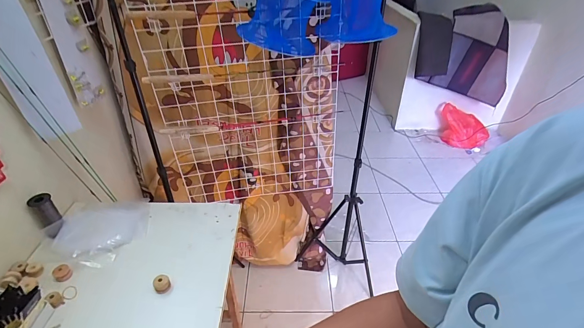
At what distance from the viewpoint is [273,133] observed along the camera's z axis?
3.684ft

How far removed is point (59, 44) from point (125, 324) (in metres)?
0.721

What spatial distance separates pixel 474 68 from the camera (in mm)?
2322

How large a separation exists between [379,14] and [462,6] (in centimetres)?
194.0

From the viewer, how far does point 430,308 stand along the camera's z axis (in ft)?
1.011

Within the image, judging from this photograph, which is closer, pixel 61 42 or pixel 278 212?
pixel 61 42

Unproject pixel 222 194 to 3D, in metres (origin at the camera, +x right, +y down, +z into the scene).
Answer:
(-0.280, 0.123, 1.253)

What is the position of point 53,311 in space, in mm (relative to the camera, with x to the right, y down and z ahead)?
(-495, 307, 642)

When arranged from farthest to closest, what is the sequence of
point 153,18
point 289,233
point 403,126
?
point 403,126
point 289,233
point 153,18

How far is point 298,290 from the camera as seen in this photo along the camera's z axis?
1497 mm

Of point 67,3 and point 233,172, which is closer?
point 67,3

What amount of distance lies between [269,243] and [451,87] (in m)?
1.866

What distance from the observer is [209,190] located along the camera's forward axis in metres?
1.224

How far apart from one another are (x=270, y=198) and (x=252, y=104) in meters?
0.437

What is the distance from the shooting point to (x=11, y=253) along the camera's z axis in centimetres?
70.9

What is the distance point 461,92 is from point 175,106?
2.203 metres

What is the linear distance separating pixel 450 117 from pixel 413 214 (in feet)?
3.620

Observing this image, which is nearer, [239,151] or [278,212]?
[239,151]

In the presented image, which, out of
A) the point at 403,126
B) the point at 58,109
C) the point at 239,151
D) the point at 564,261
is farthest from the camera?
the point at 403,126

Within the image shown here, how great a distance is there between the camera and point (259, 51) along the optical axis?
3.056 ft

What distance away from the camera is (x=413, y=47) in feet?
7.798

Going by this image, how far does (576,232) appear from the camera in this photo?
188mm

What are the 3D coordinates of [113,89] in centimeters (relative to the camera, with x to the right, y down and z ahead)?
(-59.6, -24.8, 103.5)
